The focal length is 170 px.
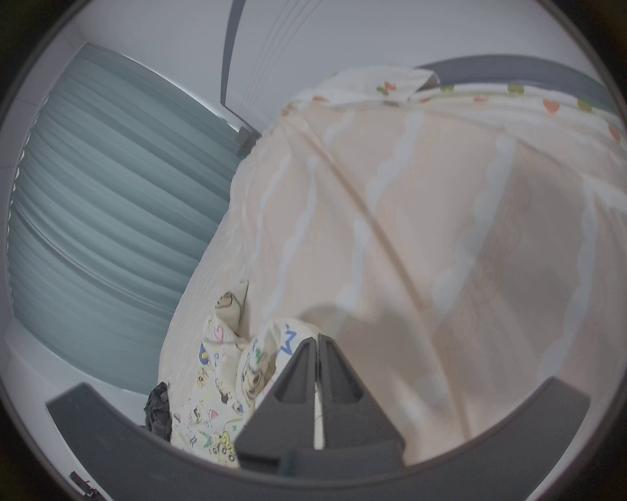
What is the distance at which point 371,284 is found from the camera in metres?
0.099

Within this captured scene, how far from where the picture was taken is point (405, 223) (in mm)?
101

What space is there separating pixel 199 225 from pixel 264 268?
1.376 m

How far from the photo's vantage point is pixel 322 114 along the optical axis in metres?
0.170

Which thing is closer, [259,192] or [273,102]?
[259,192]

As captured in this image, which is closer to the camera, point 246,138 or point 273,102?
point 273,102

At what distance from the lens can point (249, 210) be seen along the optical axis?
0.245 m

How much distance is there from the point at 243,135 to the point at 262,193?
108.6cm

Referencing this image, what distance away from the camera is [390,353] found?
0.082m

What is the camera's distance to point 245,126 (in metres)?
0.904

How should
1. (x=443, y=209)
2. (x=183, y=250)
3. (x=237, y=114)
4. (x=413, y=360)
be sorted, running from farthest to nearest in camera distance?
(x=183, y=250)
(x=237, y=114)
(x=443, y=209)
(x=413, y=360)

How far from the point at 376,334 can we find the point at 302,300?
0.244 ft

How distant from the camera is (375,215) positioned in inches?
4.43

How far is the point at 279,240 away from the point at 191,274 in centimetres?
156.0

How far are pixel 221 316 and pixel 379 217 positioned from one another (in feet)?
0.769

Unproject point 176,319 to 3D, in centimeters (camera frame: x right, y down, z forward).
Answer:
(-84.4, 42.8, 81.5)

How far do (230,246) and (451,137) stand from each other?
1.562 feet

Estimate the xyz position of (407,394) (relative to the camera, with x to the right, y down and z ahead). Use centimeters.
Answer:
(5.1, 7.8, 6.7)

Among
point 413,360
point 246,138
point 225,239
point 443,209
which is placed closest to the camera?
point 413,360

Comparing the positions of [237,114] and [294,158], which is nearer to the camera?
[294,158]

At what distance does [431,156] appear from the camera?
0.098 m

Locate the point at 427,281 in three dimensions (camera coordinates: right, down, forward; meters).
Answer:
(0.066, 0.018, 0.085)

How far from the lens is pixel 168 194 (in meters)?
1.020
